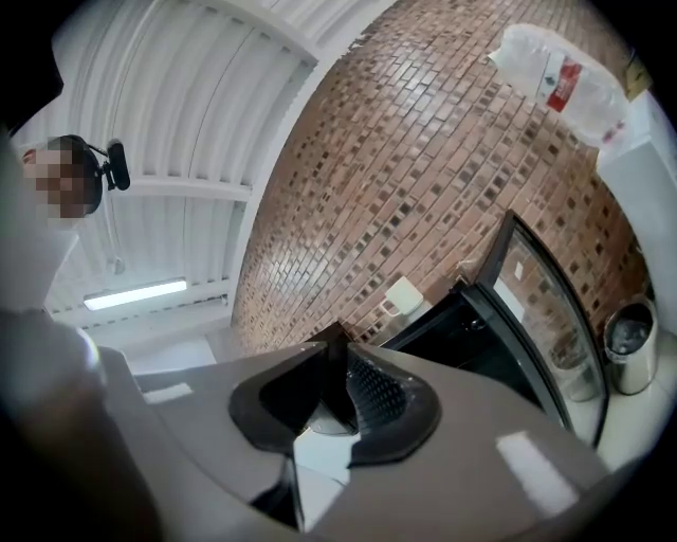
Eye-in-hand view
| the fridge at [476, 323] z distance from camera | 26.6cm |
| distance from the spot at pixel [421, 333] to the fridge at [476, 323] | 12.3cm |
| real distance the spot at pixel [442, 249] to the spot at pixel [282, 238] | 103.9cm |
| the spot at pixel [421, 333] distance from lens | 30.7cm |
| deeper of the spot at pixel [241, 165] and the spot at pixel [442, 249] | the spot at pixel [241, 165] |
